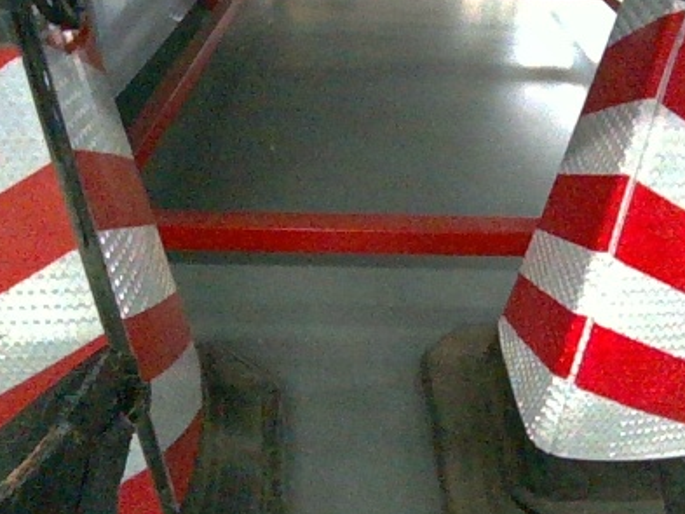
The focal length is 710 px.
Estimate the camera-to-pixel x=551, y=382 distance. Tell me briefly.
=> The camera is 59.9cm from pixel x=551, y=382.
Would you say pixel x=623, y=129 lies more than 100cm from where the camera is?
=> no
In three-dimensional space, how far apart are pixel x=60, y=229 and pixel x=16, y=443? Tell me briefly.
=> Close to 39.8cm.
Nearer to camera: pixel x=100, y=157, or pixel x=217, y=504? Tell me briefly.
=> It looks like pixel x=100, y=157 is nearer.
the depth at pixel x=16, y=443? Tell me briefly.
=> About 8.4cm from the camera.
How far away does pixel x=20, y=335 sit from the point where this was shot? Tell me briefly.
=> Close to 48.0cm.
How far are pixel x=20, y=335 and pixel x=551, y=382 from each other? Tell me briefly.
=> Just about 41.3cm.
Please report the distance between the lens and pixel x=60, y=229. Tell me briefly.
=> It's roughly 45.4cm from the lens.
